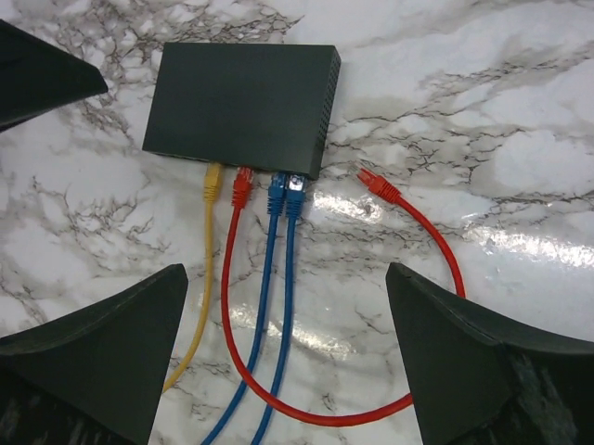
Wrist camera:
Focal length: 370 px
<question>Relative to my gripper, is the red connector at column 242, row 184 on the left or the right? Tell me briefly.</question>
<answer>Left, no doubt.</answer>
<question>Hey, is the red plug at column 376, row 183 within 27 centimetres of your fingertips right now?</question>
<answer>yes</answer>
